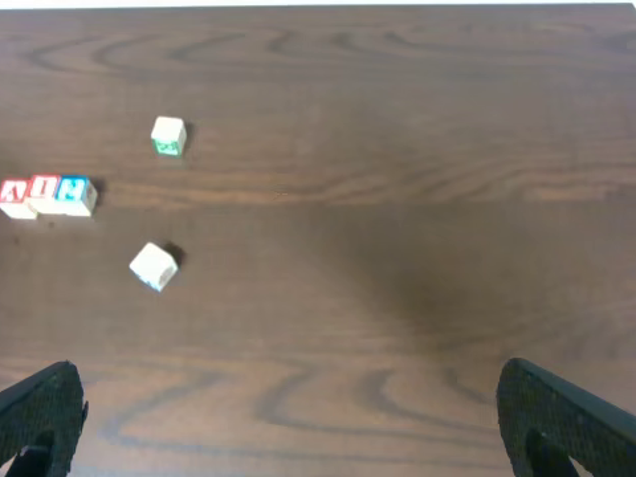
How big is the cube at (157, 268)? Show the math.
Real size ≈ 3.9 cm
Opposite edges: (138, 253), (170, 279)
Size in pixels = √((170 − 138)² + (279 − 253)²) = 41 px
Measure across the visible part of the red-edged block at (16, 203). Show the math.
Real size ≈ 4.1 cm
Opposite edges: (16, 179), (16, 217)
Size in pixels = 217 − 179 = 38 px
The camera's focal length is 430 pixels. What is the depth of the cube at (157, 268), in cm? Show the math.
Depth = focal length × real size ÷ size in pixels = 430 × 3.9 ÷ 41 = 40.9 cm
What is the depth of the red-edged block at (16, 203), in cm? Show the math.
Depth = focal length × real size ÷ size in pixels = 430 × 4.1 ÷ 38 = 46.4 cm
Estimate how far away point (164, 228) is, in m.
0.46
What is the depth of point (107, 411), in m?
0.38
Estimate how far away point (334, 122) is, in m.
0.53
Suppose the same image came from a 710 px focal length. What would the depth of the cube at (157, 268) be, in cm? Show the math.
Depth = focal length × real size ÷ size in pixels = 710 × 3.9 ÷ 41 = 67.5 cm
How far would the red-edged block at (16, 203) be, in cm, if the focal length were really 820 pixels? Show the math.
Depth = focal length × real size ÷ size in pixels = 820 × 4.1 ÷ 38 = 88.5 cm
